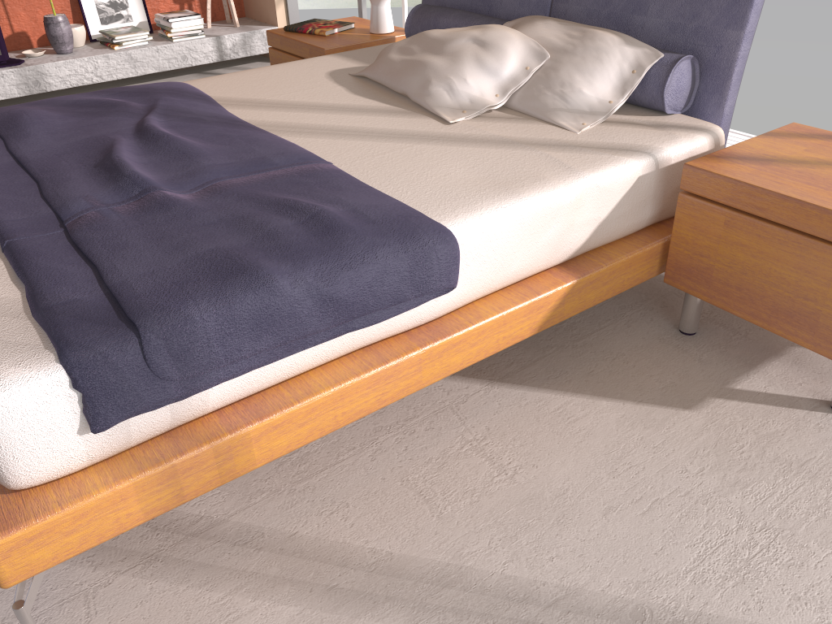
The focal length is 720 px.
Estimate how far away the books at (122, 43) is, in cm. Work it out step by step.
Opposite edges: (100, 42), (152, 40)
True size ≈ 37.1 cm
Size in pixels = √((152 - 100)² + (42 - 40)²) = 52 px
Distance = focal length × true size / size in pixels = 720 × 37.1 / 52 = 513.7 cm
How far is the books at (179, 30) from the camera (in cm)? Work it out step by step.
Opposite edges: (160, 30), (203, 26)
True size ≈ 32.1 cm
Size in pixels = √((203 - 160)² + (30 - 26)²) = 43 px
Distance = focal length × true size / size in pixels = 720 × 32.1 / 43 = 537.5 cm
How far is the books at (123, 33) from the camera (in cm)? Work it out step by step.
Opposite edges: (102, 35), (148, 31)
True size ≈ 32.8 cm
Size in pixels = √((148 - 102)² + (35 - 31)²) = 46 px
Distance = focal length × true size / size in pixels = 720 × 32.8 / 46 = 513.4 cm
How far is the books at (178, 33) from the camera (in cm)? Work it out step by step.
Opposite edges: (159, 32), (203, 30)
True size ≈ 31.9 cm
Size in pixels = √((203 - 159)² + (32 - 30)²) = 44 px
Distance = focal length × true size / size in pixels = 720 × 31.9 / 44 = 522.0 cm
